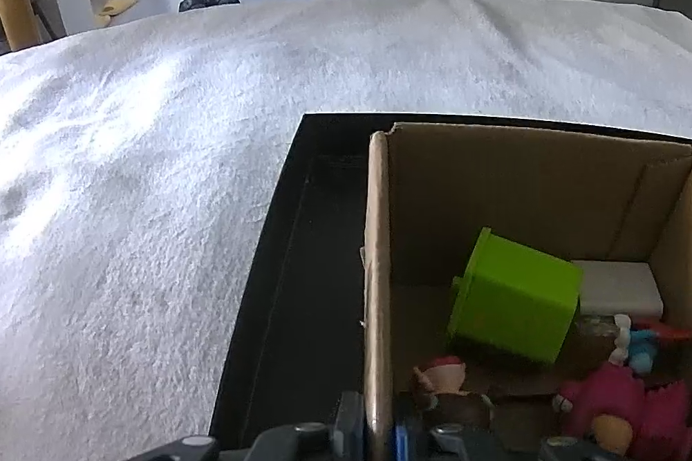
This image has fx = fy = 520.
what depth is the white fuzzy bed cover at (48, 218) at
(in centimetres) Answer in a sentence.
The camera sees the white fuzzy bed cover at (48, 218) at a depth of 30.3 cm.
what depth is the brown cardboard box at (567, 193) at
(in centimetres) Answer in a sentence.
The camera sees the brown cardboard box at (567, 193) at a depth of 20.4 cm.
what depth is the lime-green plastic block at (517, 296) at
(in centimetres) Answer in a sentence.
The camera sees the lime-green plastic block at (517, 296) at a depth of 18.6 cm.
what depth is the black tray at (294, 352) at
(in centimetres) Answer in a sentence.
The camera sees the black tray at (294, 352) at a depth of 22.3 cm.
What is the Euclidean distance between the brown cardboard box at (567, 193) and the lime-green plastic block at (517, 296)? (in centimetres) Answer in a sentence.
Taking depth into account, the brown cardboard box at (567, 193) and the lime-green plastic block at (517, 296) are 5.4 cm apart.
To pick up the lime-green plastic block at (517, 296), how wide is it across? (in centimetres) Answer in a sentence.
The estimated width of the lime-green plastic block at (517, 296) is 4.7 cm.
